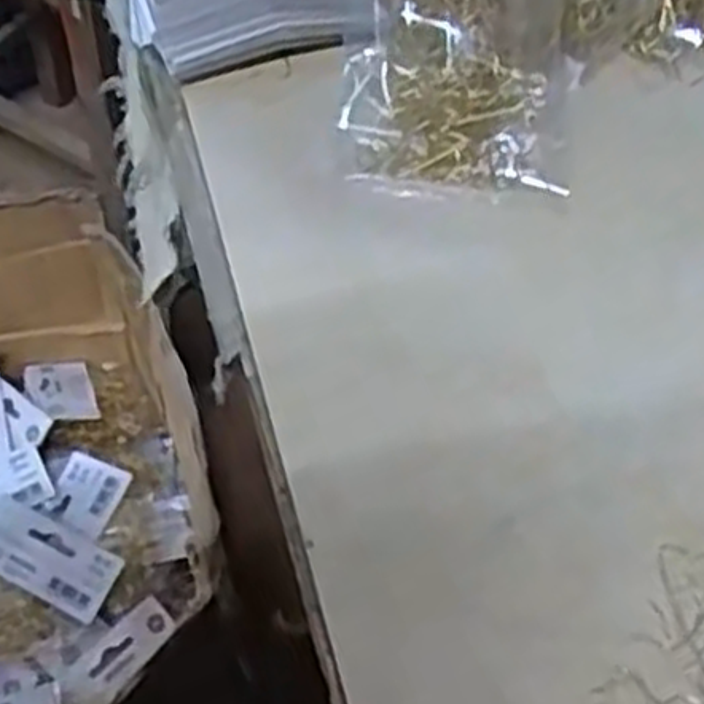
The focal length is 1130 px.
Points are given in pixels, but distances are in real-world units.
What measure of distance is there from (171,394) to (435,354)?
363 mm

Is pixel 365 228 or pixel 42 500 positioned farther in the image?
pixel 42 500

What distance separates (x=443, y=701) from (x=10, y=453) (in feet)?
1.891

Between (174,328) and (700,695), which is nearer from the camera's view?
(700,695)

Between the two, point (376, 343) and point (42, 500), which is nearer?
point (376, 343)

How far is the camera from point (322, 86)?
477 mm

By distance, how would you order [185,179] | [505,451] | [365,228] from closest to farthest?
[505,451]
[365,228]
[185,179]

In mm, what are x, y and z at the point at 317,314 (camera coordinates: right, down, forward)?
(-13, -14, 420)

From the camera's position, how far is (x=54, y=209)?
81.6 cm

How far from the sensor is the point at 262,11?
1.561ft

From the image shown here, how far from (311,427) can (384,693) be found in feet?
0.304

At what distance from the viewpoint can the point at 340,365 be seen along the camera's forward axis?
40.7 cm

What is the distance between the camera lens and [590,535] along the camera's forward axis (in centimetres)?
37.6

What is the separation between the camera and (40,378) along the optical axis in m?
0.930

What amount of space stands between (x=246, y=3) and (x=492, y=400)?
201mm

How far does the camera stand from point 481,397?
0.403m

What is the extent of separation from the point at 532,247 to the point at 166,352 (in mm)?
349

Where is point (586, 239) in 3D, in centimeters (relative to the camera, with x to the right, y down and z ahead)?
(9.3, -4.5, 45.3)

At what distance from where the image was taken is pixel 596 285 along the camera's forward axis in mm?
438

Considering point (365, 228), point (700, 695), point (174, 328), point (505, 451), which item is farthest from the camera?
point (174, 328)

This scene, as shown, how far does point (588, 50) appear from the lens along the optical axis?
1.634 ft

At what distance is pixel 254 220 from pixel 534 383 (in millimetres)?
130

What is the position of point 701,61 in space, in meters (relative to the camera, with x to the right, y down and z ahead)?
(0.158, -0.131, 0.514)
